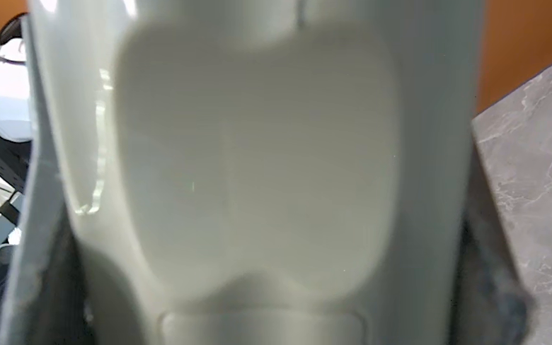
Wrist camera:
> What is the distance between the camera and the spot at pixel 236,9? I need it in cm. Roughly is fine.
Its depth is about 5 cm.
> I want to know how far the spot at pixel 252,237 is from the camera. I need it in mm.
56 mm.
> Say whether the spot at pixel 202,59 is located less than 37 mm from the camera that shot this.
No.
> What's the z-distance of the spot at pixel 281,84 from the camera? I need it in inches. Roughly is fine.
2 in.
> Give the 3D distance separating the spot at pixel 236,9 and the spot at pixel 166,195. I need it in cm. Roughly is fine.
Looks like 2 cm.
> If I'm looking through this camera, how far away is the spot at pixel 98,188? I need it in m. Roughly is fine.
Somewhere near 0.06 m.
